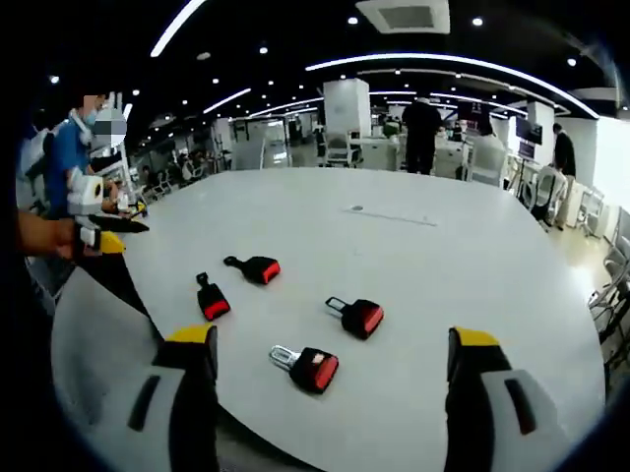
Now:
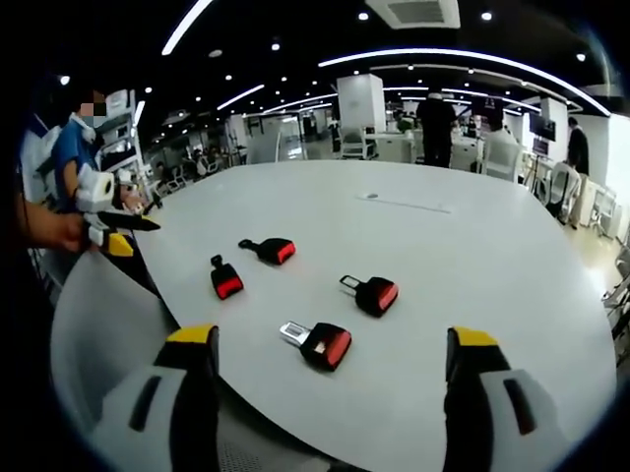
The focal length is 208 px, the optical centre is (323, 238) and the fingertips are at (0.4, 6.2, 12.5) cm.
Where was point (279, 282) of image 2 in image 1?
[265, 303]
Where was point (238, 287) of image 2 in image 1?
[225, 309]
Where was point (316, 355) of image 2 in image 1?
[305, 379]
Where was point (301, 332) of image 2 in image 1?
[290, 356]
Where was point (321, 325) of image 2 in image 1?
[308, 350]
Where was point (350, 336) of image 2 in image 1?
[338, 361]
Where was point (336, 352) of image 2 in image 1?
[324, 376]
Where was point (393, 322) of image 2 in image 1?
[379, 343]
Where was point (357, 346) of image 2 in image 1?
[345, 369]
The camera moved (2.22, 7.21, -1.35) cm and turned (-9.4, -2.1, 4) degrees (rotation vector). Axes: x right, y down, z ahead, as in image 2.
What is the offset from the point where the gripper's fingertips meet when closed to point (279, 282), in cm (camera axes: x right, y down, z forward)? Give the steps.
In image 1: (265, 303)
Lens distortion: too large to triangulate
Estimated depth ≈ 34.8 cm
Right of the camera ≈ -7.7 cm
Down from the camera ≈ 7.6 cm
From the fingertips = (right, down, depth) − fingertips = (-7.7, 7.6, 34.8) − (0.4, 6.2, 12.5) = (-8.1, 1.4, 22.3) cm
Is that point where the fingertips would close? no
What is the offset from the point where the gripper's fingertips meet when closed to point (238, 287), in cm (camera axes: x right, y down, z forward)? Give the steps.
In image 1: (225, 309)
Lens distortion: too large to triangulate
Estimated depth ≈ 32.9 cm
Right of the camera ≈ -14.6 cm
Down from the camera ≈ 8.4 cm
From the fingertips = (right, down, depth) − fingertips = (-14.6, 8.4, 32.9) − (0.4, 6.2, 12.5) = (-15.0, 2.2, 20.4) cm
Is that point where the fingertips would close? no
